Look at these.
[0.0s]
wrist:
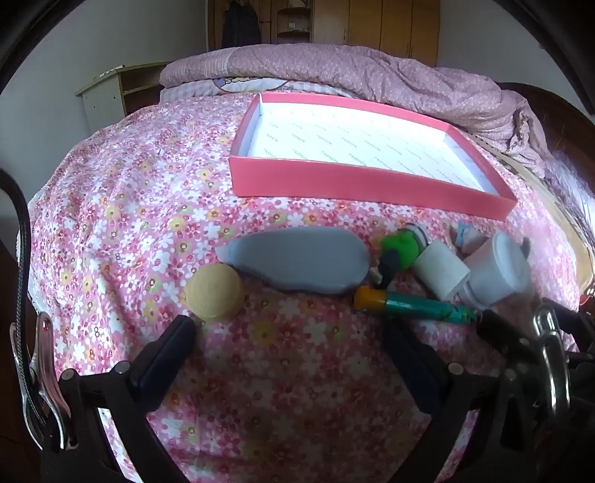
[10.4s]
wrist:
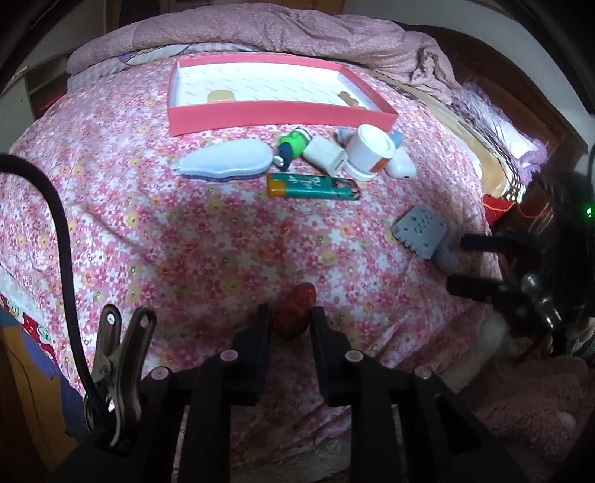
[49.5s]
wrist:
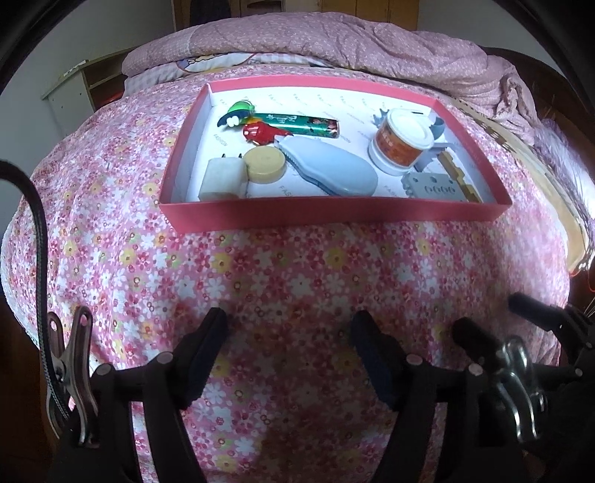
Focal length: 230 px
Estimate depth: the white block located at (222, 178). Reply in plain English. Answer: It's 5.0 inches away.
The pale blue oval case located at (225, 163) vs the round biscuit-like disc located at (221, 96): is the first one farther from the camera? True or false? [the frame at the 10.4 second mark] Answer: False.
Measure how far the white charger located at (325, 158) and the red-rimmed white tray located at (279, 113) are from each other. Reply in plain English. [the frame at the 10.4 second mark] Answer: Estimated: 3.1 inches.
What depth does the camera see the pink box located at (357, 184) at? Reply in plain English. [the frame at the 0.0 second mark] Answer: About 5.9 inches from the camera.
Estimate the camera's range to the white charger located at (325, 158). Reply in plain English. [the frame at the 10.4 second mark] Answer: Approximately 7.0 inches.
